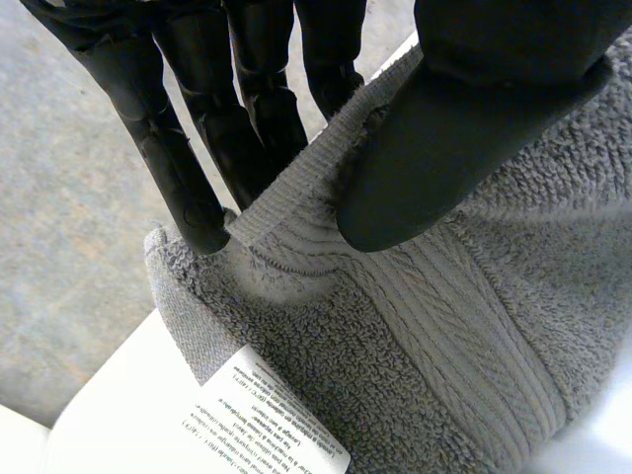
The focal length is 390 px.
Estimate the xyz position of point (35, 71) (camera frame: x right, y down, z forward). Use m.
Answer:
(-0.416, -0.249, 0.567)

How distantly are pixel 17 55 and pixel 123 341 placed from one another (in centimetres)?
46.4

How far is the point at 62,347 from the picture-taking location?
2.040 ft

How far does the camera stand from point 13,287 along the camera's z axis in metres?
0.583

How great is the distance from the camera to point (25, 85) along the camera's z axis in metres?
0.563

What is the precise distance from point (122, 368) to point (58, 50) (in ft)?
1.610

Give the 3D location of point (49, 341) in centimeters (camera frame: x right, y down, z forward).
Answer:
(-42.6, 16.1, 61.2)

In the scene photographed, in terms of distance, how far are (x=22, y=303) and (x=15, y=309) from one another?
0.012 m

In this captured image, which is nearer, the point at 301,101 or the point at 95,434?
the point at 95,434

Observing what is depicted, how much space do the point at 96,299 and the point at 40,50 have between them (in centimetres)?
38.7

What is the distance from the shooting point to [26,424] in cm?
58.2

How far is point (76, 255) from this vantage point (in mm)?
617

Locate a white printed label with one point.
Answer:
(267, 420)

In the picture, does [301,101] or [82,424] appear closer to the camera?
[82,424]

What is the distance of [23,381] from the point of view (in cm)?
60.1

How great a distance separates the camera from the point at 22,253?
22.97 inches

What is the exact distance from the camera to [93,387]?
1.996 ft
